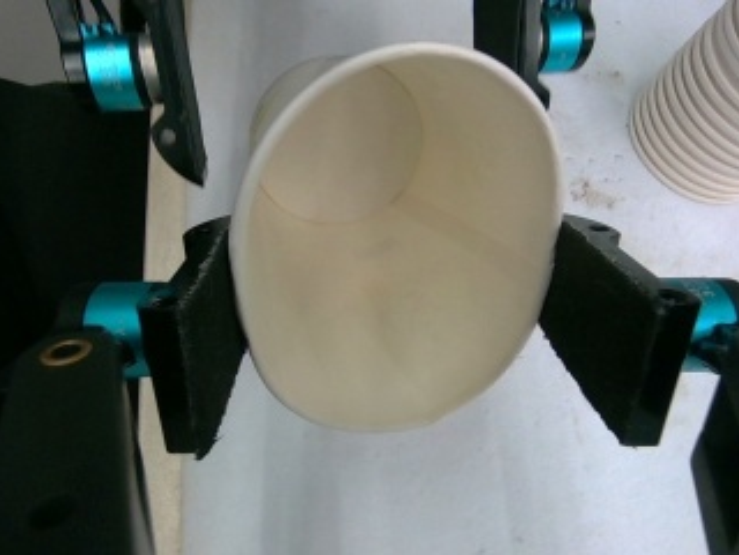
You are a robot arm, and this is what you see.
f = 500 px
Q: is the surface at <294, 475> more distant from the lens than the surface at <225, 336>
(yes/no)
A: yes
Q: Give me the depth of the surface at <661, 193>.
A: around 23.7 cm
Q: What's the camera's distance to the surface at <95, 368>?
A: around 6.5 cm
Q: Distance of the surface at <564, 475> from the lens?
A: around 18.3 cm
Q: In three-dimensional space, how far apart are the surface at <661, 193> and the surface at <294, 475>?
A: around 20.5 cm
